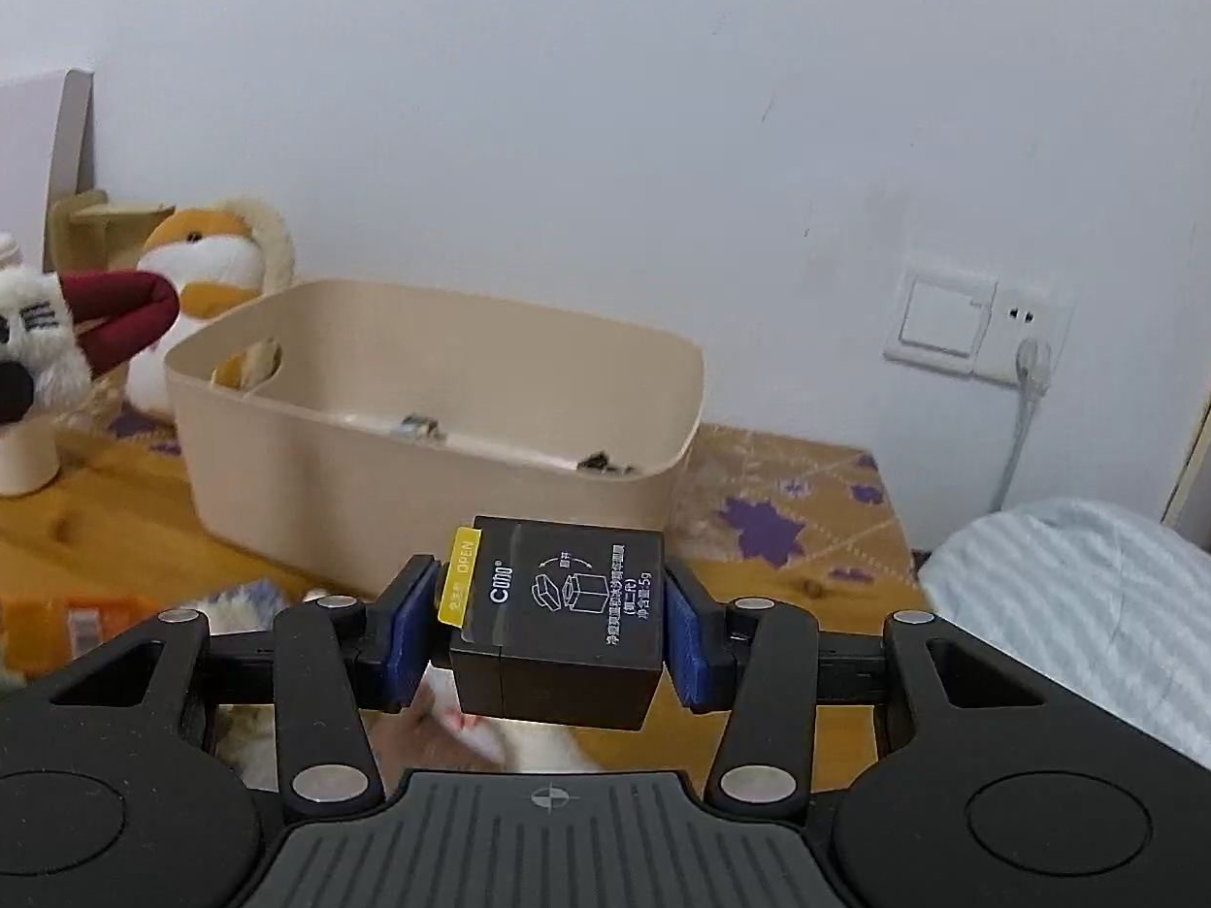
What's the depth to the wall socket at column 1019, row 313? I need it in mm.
531 mm.
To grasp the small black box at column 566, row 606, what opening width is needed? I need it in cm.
3.3 cm.
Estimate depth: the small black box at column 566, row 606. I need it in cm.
12.0 cm.
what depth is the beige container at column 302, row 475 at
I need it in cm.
34.8 cm.
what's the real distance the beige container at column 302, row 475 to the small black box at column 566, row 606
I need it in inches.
10.3 in.
